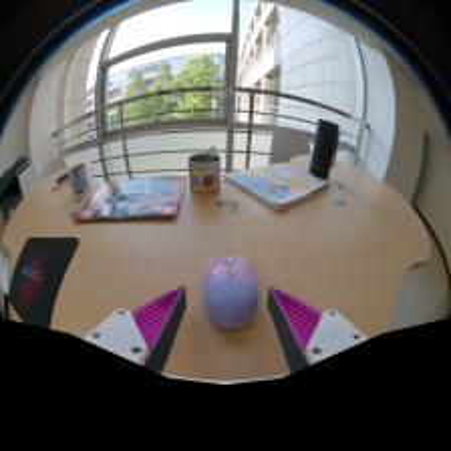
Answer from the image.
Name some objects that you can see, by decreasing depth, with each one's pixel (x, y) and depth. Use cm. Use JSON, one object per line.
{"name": "grey chair", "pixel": [286, 143], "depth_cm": 117.2}
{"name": "black cylindrical speaker", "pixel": [323, 158], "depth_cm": 51.0}
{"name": "red magazine", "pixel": [141, 198], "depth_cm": 37.9}
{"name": "potted plant", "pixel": [204, 170], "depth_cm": 35.7}
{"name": "purple computer mouse", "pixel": [230, 284], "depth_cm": 17.4}

